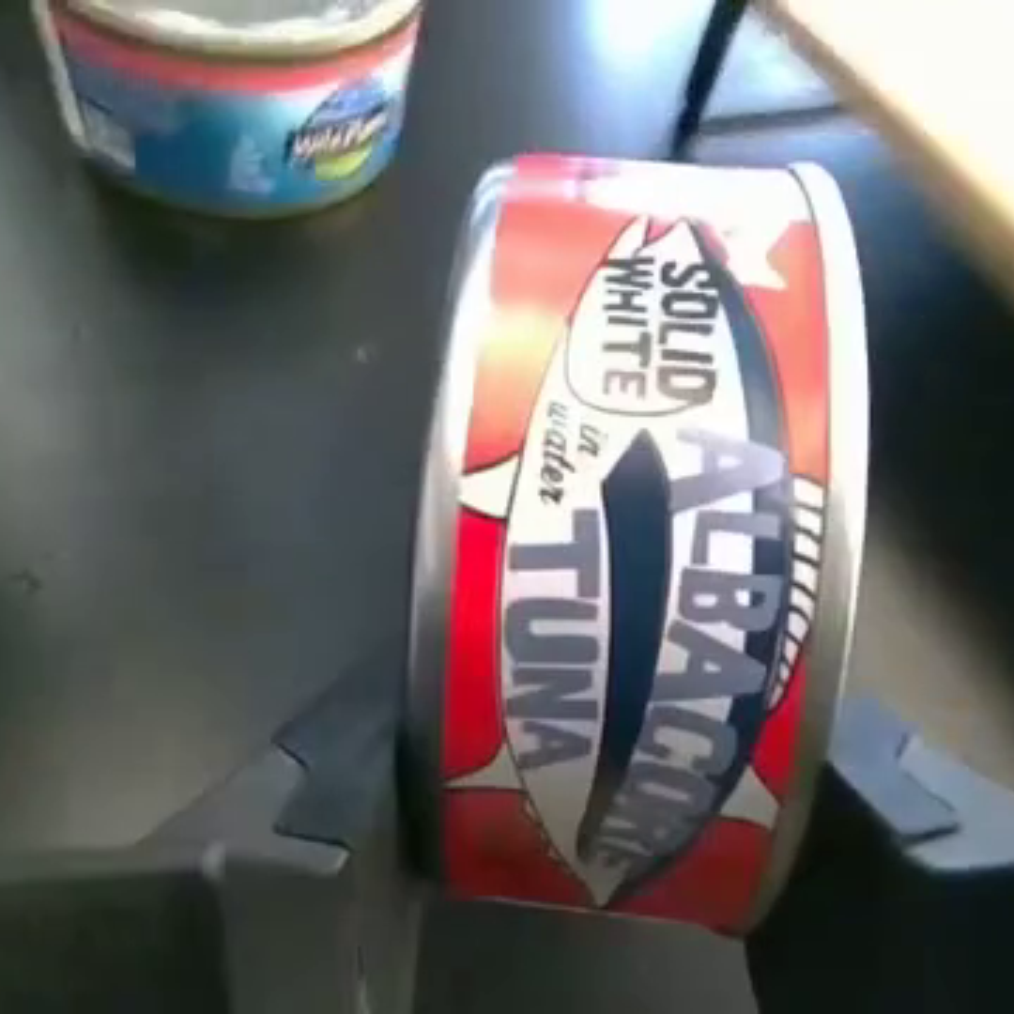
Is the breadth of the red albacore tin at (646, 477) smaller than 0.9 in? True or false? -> False
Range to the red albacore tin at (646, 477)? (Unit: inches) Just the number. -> 2.7
